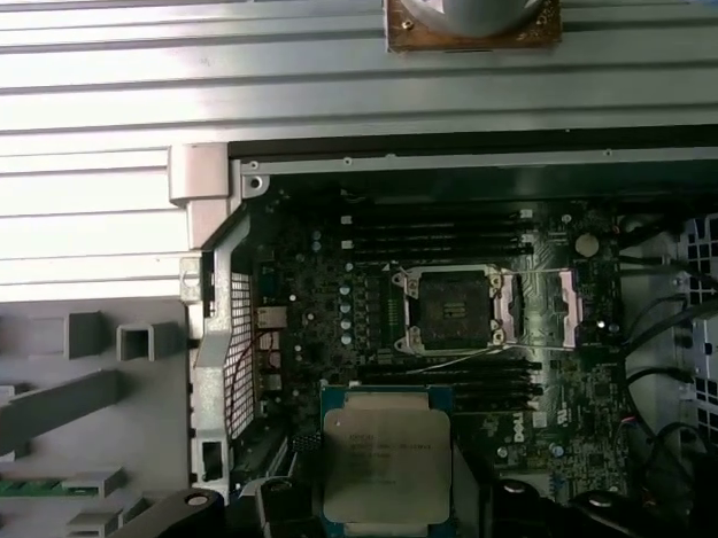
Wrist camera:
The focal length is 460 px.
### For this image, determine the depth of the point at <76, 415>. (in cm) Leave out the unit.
34.6

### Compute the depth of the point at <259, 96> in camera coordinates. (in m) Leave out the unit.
0.419

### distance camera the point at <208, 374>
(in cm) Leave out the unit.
23.6

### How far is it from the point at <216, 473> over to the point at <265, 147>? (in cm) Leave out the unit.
17.3

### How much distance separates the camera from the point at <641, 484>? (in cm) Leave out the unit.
37.5

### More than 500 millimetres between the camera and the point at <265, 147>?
Nope

